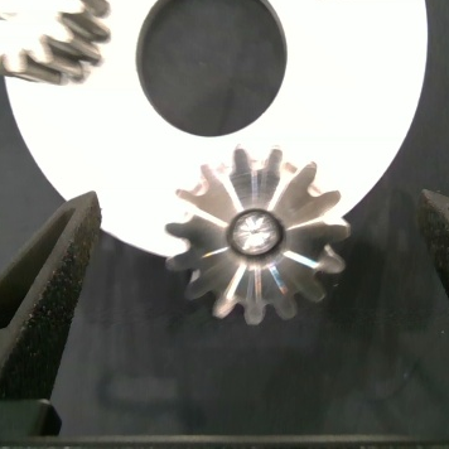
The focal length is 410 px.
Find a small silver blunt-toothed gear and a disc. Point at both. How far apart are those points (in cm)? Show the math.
Small silver blunt-toothed gear: at (257, 232), depth ≈ 10.6 cm
Disc: at (106, 146), depth ≈ 14.0 cm
Gap across the image ≈ 5.6 cm
Depth gap = 14.0 - 10.6 = 3.4 cm
Straight-line distance = √(gap across the image² + depth gap²) = √(5.6² + 3.4²) = 6.6 cm
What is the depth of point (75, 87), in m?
0.137
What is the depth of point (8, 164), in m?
0.152
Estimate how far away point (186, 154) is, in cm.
13.9
